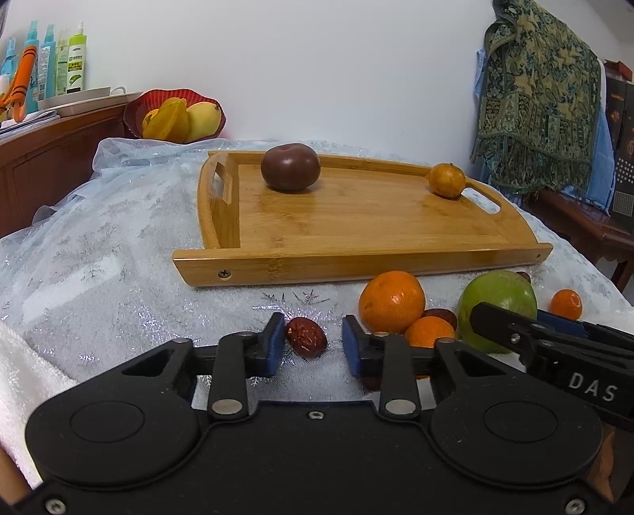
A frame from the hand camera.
What's the camera's distance to the table at (99, 270) in inches? 7.3 inches
The red date at (305, 337) or the dark plum at (291, 168), farther from camera? The dark plum
quick check: the small orange at (446, 180) or the wooden tray at (356, 262) closer to cam? The wooden tray
Find the distance between point (476, 248) and the dark plum at (291, 168). [inches] 7.7 inches
